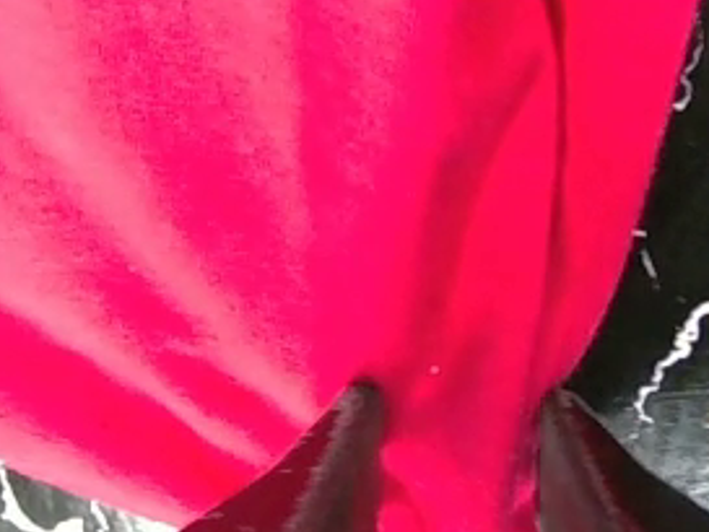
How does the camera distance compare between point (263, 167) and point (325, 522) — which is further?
point (263, 167)

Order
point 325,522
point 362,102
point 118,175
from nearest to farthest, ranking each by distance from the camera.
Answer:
point 325,522 → point 362,102 → point 118,175

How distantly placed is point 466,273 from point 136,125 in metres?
0.048

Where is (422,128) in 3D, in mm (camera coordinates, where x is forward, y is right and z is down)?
(119, 8, -16)

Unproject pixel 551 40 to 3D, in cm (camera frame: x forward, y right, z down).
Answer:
(11.7, 2.3, -2.6)

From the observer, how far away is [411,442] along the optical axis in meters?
0.143

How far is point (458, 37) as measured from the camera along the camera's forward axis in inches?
4.50

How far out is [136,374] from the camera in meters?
0.159

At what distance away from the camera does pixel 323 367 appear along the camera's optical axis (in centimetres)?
14.3

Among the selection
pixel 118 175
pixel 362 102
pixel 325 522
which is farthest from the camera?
pixel 118 175

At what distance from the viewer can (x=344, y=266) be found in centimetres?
13.4

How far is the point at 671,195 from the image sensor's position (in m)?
0.129

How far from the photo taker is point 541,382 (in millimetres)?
136

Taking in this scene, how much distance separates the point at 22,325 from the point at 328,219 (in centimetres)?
6.2

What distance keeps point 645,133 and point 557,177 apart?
0.039ft

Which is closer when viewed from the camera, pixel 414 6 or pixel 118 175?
pixel 414 6

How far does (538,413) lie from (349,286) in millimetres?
31

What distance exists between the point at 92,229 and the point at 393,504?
0.059 m

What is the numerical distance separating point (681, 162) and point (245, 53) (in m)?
0.056

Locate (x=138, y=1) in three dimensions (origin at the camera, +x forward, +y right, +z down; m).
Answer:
(0.130, -0.026, -0.033)

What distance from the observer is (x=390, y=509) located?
5.81 inches

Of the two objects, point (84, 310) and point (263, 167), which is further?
point (84, 310)

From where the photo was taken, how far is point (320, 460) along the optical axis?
11.5 cm
